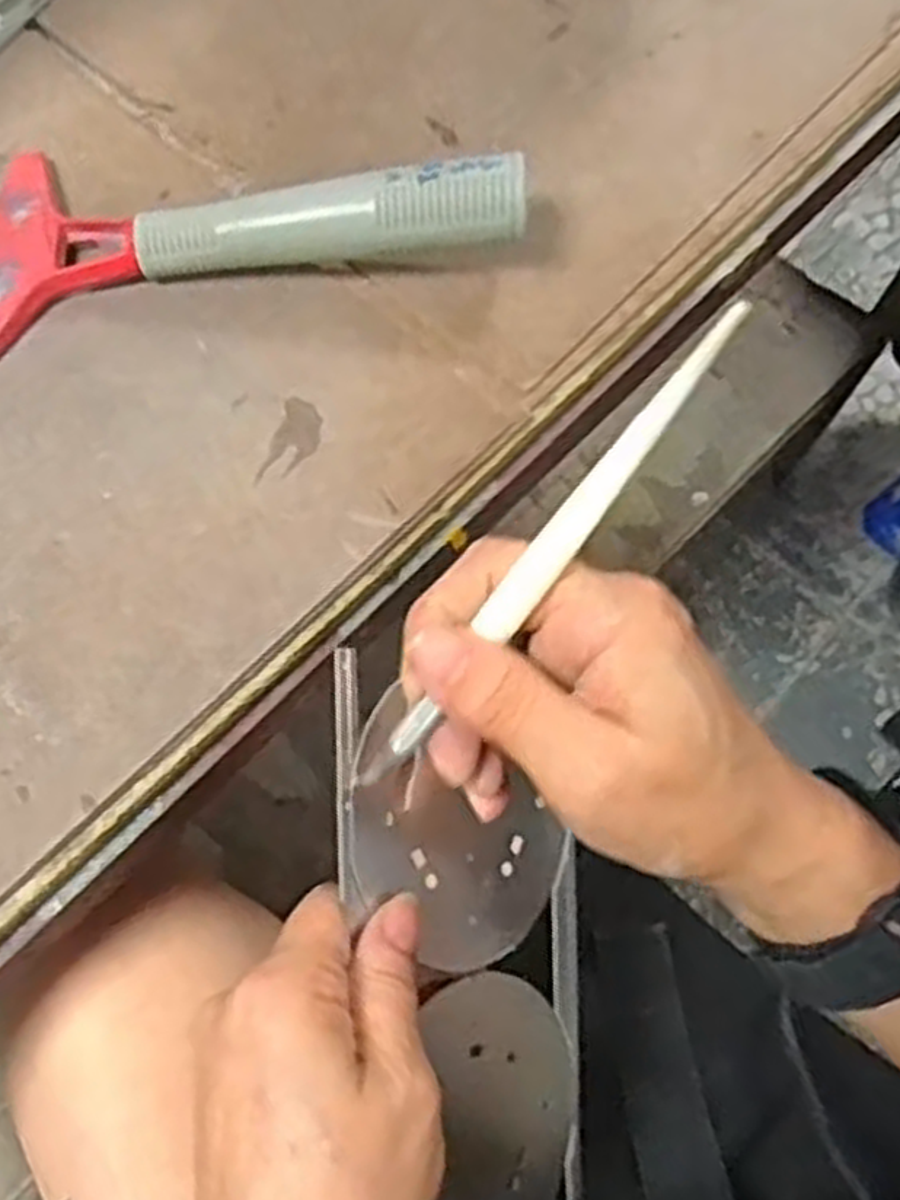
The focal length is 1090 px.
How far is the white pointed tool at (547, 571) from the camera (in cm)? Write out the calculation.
Edge pixels: (747, 301), (368, 784)
Real size across the line of sight: about 15.2 cm
Apparent size = sqrt((747 - 368)^2 + (784 - 301)^2) = 614 px
Depth = focal length * real size / apparent size = 1090 * 15.2 / 614 = 27.0 cm
